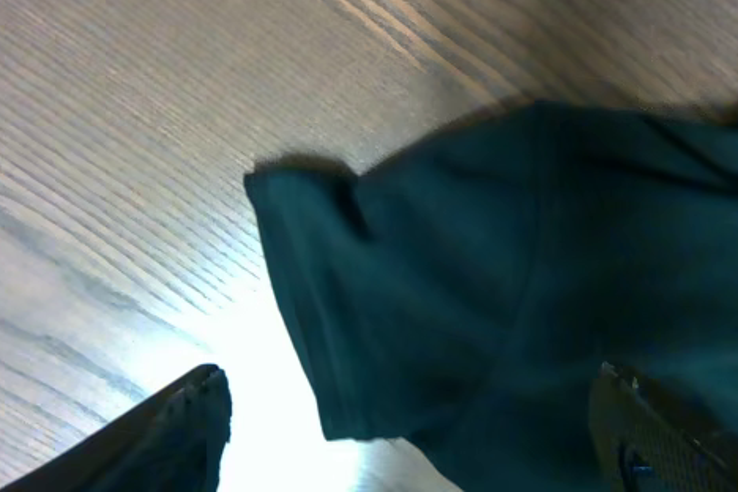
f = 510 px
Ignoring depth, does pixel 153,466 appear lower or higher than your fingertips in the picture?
Lower

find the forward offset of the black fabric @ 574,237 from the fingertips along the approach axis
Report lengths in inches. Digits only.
6.8

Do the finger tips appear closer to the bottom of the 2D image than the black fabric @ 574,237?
Yes

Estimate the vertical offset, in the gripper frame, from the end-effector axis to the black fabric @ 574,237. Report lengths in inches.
down: 2.5

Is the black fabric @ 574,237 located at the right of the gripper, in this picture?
Yes

